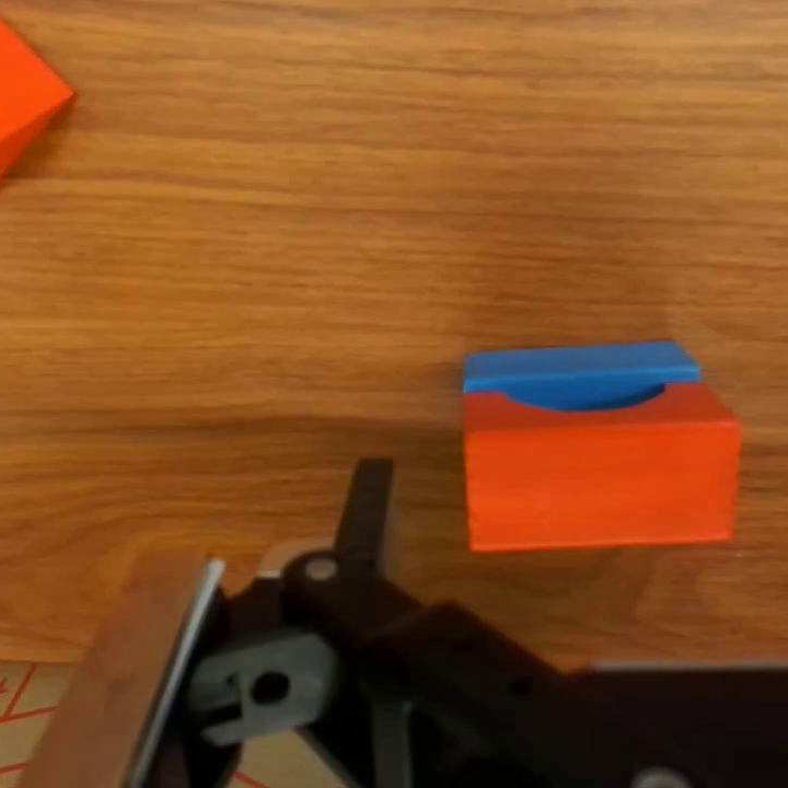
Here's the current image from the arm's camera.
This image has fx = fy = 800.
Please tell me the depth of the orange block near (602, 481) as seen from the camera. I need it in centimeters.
18.0 centimeters
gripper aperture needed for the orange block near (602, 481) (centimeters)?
3.1 centimeters
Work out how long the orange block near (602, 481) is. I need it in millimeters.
60 millimeters
